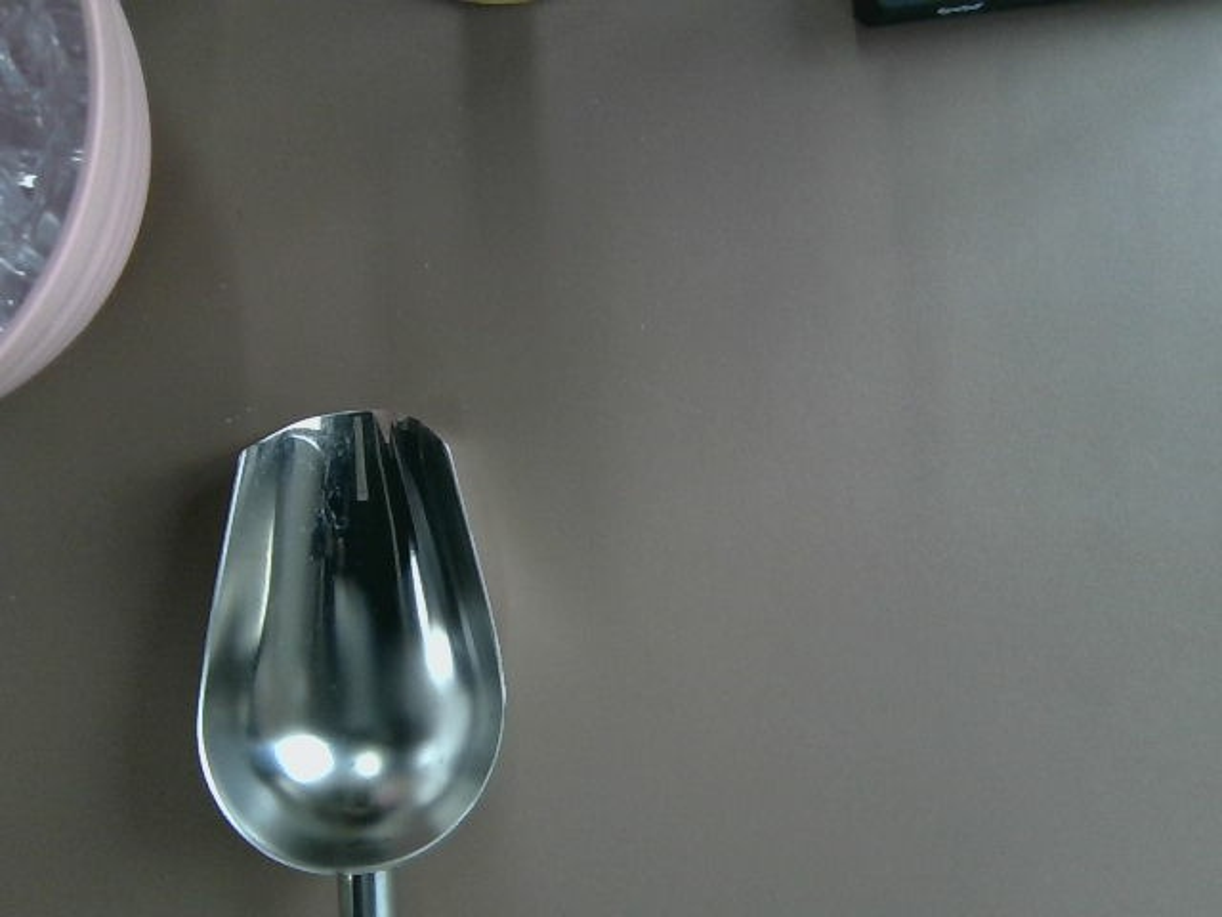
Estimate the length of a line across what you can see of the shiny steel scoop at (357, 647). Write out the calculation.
Real size: about 15.0 cm
Edge pixels: (331, 871), (386, 414)
Apparent size = sqrt((386 - 331)^2 + (871 - 414)^2) = 460 px
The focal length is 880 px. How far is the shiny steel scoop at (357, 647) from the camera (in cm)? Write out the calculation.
Distance = focal length * real size / apparent size = 880 * 15.0 / 460 = 28.7 cm
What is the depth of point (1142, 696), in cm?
33.6
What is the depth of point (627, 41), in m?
0.314
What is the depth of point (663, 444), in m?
0.322
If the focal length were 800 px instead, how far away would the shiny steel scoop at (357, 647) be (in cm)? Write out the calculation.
Distance = focal length * real size / apparent size = 800 * 15.0 / 460 = 26.1 cm
